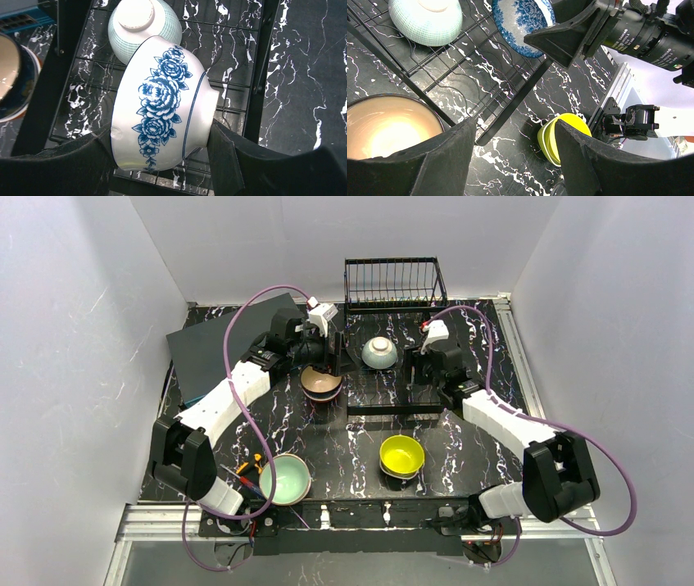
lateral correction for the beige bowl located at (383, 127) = 17 centimeters left.
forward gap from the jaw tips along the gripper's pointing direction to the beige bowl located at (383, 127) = 4 centimeters.
